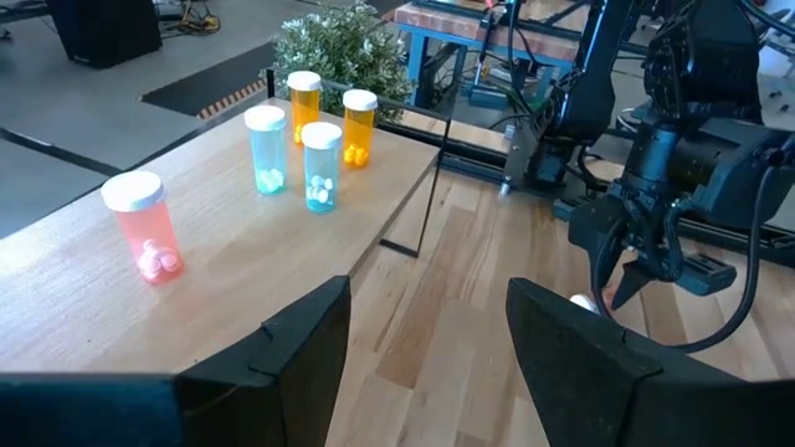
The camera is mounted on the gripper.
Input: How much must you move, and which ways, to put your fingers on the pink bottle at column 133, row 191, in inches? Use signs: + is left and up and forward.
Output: (5.7, 0.1, 3.8)
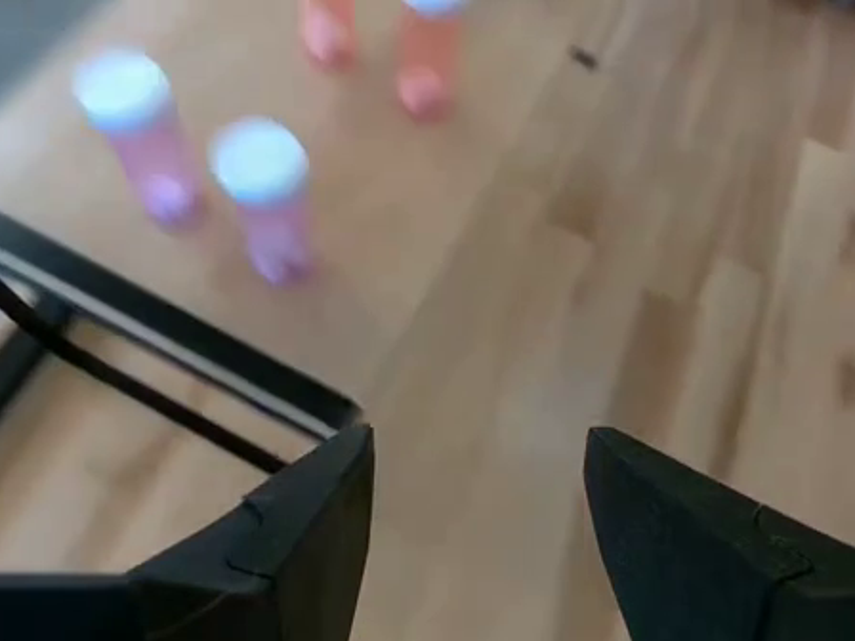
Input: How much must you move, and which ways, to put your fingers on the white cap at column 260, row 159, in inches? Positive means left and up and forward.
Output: (2.5, 1.8, 3.8)
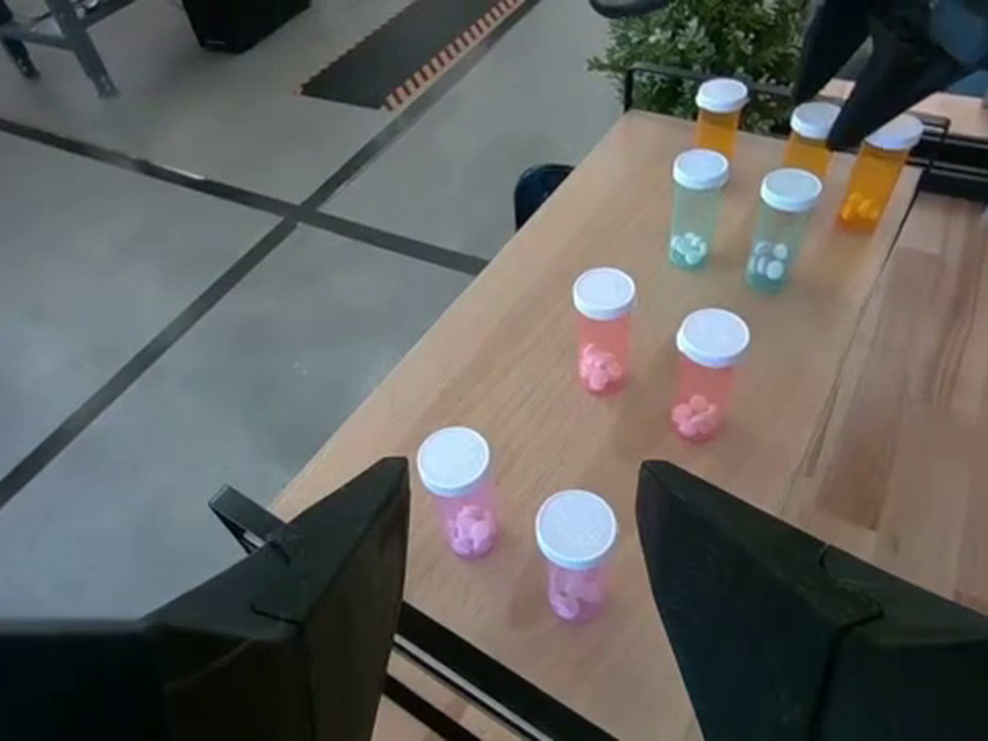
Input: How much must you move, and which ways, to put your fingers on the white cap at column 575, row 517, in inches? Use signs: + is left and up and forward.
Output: (-0.9, -2.5, 3.7)
